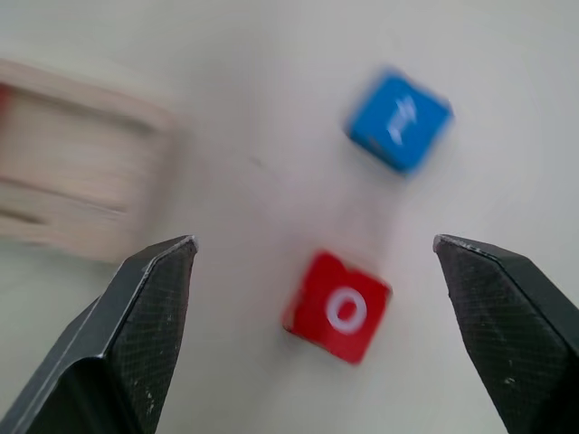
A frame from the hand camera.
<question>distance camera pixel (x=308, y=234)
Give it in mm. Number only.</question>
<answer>135</answer>
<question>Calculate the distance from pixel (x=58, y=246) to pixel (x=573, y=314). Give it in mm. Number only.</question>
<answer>149</answer>
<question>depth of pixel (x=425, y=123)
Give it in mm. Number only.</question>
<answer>134</answer>
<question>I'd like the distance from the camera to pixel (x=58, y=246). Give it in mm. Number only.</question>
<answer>127</answer>
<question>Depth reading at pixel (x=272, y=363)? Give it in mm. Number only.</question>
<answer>128</answer>
